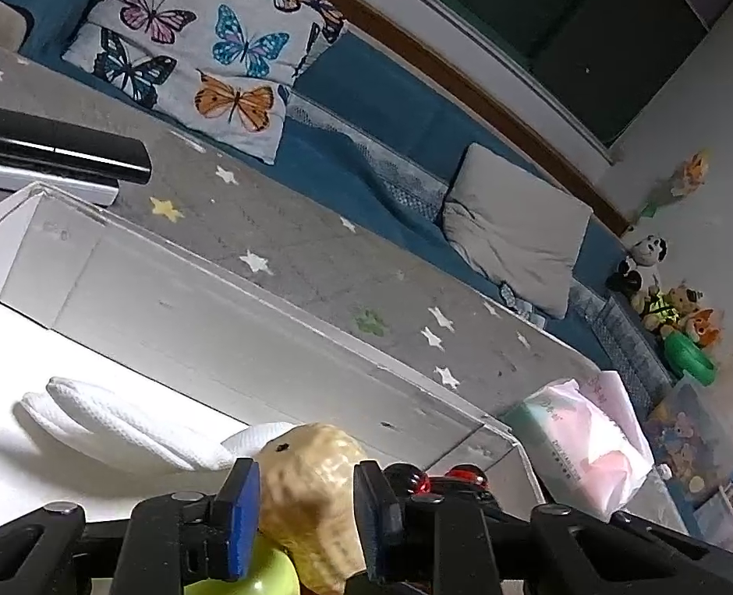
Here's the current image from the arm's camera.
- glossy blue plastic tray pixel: Not in the image.
- peanut toy position in the image: (x=315, y=505)
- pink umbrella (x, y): Not in view.
- the point at (x=447, y=408) distance from viewpoint (mm): 289
